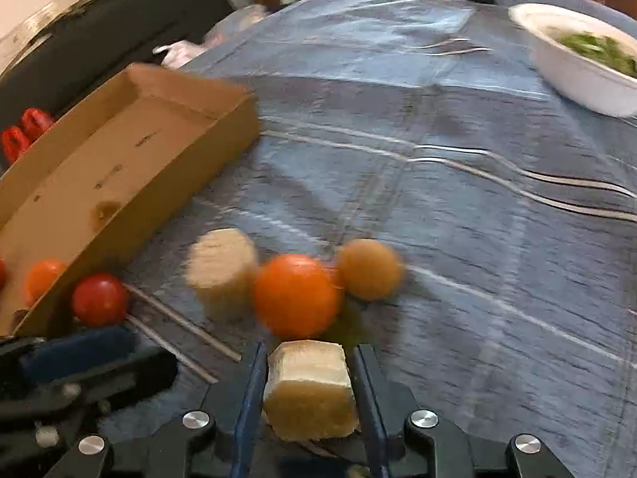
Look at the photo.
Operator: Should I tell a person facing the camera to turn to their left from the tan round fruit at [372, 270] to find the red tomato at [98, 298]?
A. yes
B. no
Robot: B
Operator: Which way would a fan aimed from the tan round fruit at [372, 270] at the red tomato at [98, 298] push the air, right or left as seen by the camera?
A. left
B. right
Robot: A
